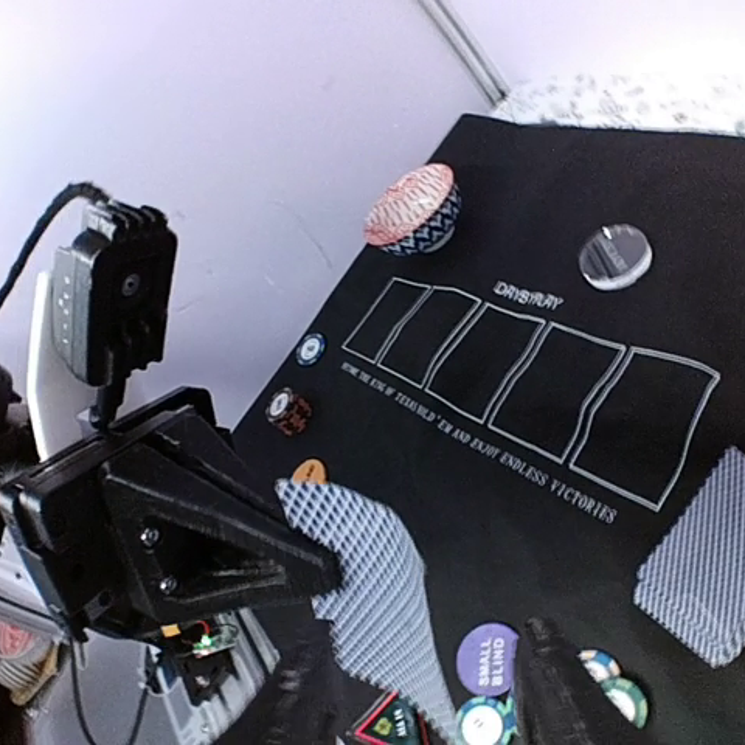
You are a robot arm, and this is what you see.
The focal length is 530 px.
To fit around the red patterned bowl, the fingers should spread 101 millimeters.
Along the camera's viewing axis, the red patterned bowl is 515 millimeters out.
